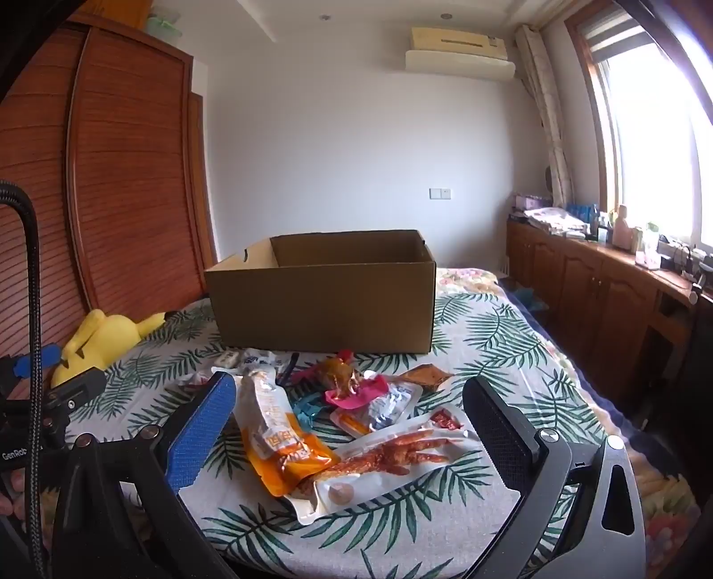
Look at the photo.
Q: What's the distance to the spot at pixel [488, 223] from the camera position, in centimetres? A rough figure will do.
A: From the lens, the spot at pixel [488, 223] is about 195 cm away.
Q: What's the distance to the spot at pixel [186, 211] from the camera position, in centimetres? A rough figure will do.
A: From the lens, the spot at pixel [186, 211] is about 113 cm away.
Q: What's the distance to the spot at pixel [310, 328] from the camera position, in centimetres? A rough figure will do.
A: From the lens, the spot at pixel [310, 328] is about 34 cm away.
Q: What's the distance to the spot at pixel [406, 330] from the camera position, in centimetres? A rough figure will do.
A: From the lens, the spot at pixel [406, 330] is about 32 cm away.
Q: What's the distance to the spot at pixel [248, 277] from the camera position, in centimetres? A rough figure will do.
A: From the lens, the spot at pixel [248, 277] is about 33 cm away.
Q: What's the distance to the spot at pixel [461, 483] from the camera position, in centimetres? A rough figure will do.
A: From the lens, the spot at pixel [461, 483] is about 16 cm away.
